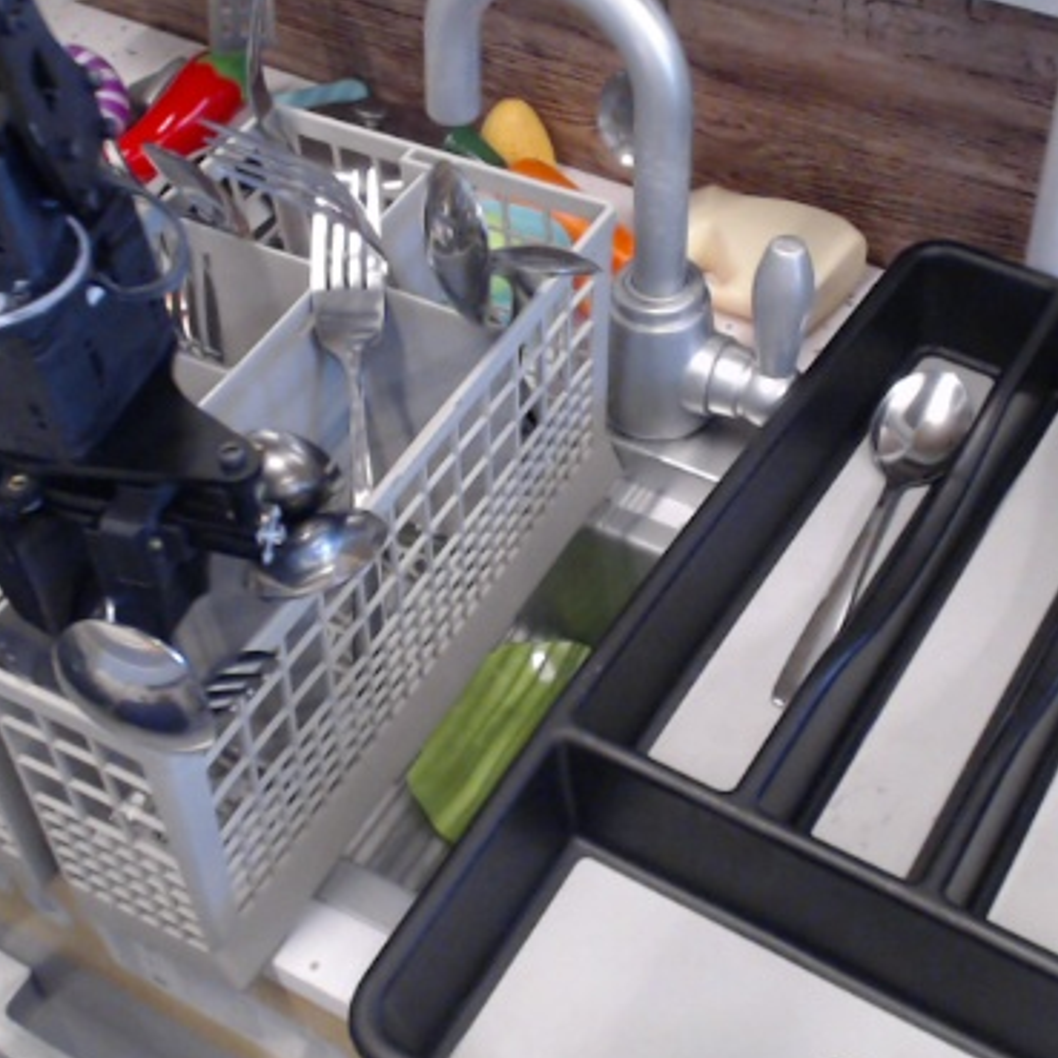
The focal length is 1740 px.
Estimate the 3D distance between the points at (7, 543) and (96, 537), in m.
0.030
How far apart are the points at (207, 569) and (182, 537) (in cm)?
3.3
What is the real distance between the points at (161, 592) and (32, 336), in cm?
7.4
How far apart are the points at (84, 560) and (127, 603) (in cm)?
4.0
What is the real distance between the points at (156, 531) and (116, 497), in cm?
1.4
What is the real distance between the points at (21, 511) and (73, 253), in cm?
7.9
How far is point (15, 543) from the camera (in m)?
0.411
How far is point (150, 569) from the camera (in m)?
0.396
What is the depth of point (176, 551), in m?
0.404
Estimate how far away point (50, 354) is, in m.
0.362
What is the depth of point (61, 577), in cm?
43.3
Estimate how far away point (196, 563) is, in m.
0.430
